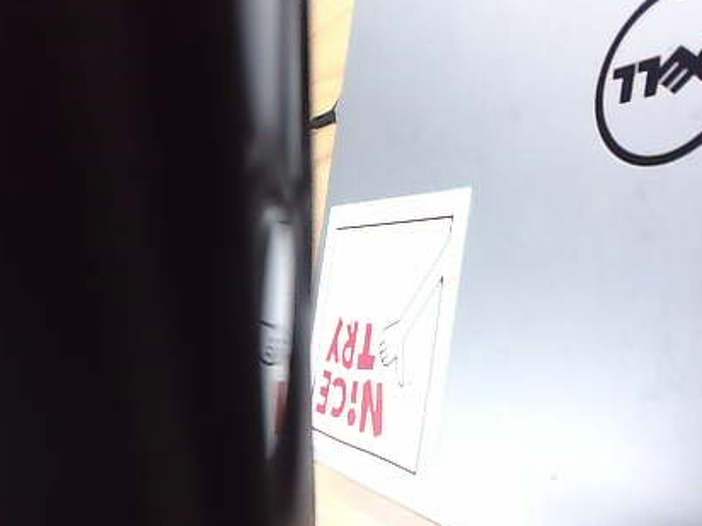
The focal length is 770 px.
Q: Of the two, the surface at (333,63) and the surface at (385,307), which is closest to the camera?
A: The surface at (385,307).
Q: How far away does the surface at (598,492) sit from the point where this was shot?
A: About 163 millimeters.
Q: Of the surface at (561,72) and the surface at (345,298), is the latter farther from the camera? Write 1 for yes and 0 for no.
A: 1
Q: Does the surface at (326,108) lie beyond 900 millimeters of the camera? Write 1 for yes and 0 for no.
A: 0
